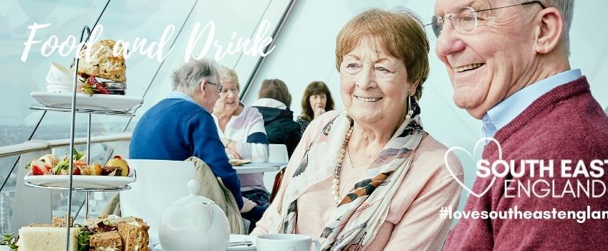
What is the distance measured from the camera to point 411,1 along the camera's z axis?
8235 millimetres

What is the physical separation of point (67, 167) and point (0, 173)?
3411 mm

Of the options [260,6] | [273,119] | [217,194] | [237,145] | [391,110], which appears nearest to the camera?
[391,110]

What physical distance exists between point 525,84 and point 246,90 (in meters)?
8.69

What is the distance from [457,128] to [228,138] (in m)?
3.51

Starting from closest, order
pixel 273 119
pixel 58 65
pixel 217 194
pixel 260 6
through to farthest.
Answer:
pixel 58 65 → pixel 217 194 → pixel 273 119 → pixel 260 6

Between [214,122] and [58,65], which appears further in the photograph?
[214,122]

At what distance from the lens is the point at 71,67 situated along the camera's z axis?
5.11 ft

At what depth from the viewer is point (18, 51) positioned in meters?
5.03

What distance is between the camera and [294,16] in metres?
9.53

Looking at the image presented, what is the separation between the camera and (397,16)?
2040 millimetres

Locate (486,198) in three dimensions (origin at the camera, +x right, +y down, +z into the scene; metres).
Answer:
(0.28, 0.11, 1.05)

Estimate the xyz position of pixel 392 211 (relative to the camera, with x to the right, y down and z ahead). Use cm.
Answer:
(25, 24, 192)

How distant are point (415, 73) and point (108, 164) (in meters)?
0.97

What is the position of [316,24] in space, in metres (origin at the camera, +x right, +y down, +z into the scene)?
(0.17, -1.37, 9.32)

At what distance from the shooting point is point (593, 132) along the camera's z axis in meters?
0.97

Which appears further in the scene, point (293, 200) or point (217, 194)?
point (217, 194)

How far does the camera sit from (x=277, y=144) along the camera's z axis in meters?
5.48

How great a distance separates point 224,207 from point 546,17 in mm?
2350

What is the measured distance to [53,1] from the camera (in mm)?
5303

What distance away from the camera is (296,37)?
9485 mm

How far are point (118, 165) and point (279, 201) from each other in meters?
0.77

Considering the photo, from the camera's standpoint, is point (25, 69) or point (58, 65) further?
point (25, 69)
